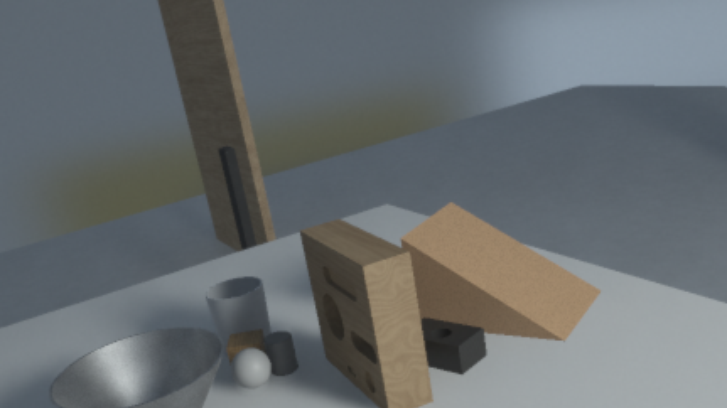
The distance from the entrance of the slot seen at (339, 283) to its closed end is 0.006 m.
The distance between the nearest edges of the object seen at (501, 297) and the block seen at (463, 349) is 0.036 m.
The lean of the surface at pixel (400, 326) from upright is 0°.
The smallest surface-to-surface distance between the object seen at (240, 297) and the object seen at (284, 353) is 0.042 m.
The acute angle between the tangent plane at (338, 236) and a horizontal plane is 0°.
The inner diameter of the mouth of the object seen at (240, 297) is 0.065 m.
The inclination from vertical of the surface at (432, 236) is 58°.
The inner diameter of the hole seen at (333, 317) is 0.050 m.
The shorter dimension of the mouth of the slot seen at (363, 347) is 0.020 m.
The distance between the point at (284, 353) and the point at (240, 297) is 0.088 m.
